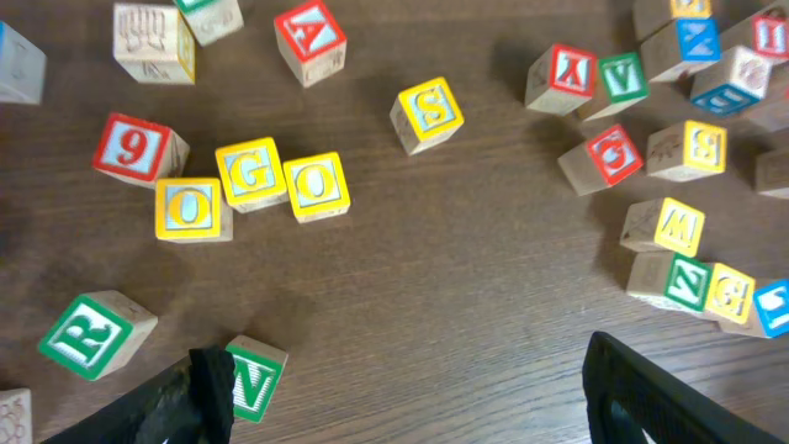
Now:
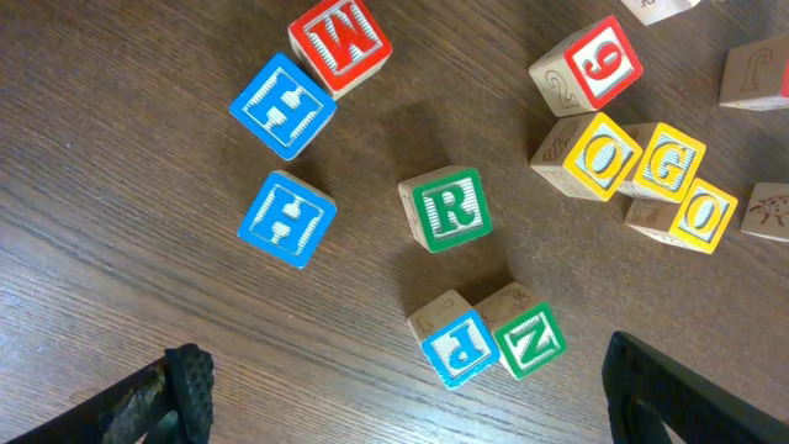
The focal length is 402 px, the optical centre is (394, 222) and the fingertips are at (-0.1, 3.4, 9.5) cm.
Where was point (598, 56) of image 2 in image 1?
[123, 146]
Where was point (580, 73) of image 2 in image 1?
[118, 167]
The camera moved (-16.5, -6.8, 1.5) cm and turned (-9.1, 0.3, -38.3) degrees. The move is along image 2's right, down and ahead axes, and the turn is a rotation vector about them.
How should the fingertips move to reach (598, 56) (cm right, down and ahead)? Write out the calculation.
Match in image 1: (123, 146)
Lens distortion: small
Without the rotation = (123, 146) rotated by (9.1, -0.3, 38.3) degrees = (234, -87)
Disparity in x = 234 - 598 = -364 px
Pixels from centre = 234 - 394 = -160 px
Depth = (focal length · move right - pixels from centre · move ahead) / disparity = (402 · (-16.5) - (-160) · 1.5) / (-364) = (-6633 - (-240)) / (-364) = -6393 / (-364) = 17.6 cm
Right of the camera = (x - centre x) · depth / focal length = (598 - 394) · 17.6 / 402 = 8.9 cm
Down from the camera = (y - centre y) · depth / focal length = (56 - 222) · 17.6 / 402 = -7.3 cm
Offset = (right, down, depth) - fingertips = (8.9, -7.3, 17.6) - (-0.1, 3.4, 9.5) = (9.0, -10.7, 8.1) cm
If I closed now, would that point be between the fingertips? no
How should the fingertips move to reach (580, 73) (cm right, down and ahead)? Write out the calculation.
Match in image 1: (118, 167)
Lens distortion: small
Without the rotation = (118, 167) rotated by (9.1, -0.3, 38.3) degrees = (217, -71)
Disparity in x = 217 - 580 = -363 px
Pixels from centre = 217 - 394 = -177 px
Depth = (focal length · move right - pixels from centre · move ahead) / disparity = (402 · (-16.5) - (-177) · 1.5) / (-363) = (-6633 - (-265.5)) / (-363) = -6367.5 / (-363) = 17.5 cm
Right of the camera = (x - centre x) · depth / focal length = (580 - 394) · 17.5 / 402 = 8.1 cm
Down from the camera = (y - centre y) · depth / focal length = (73 - 222) · 17.5 / 402 = -6.5 cm
Offset = (right, down, depth) - fingertips = (8.1, -6.5, 17.5) - (-0.1, 3.4, 9.5) = (8.2, -9.9, 8.0) cm
If I closed now, would that point be between the fingertips? no
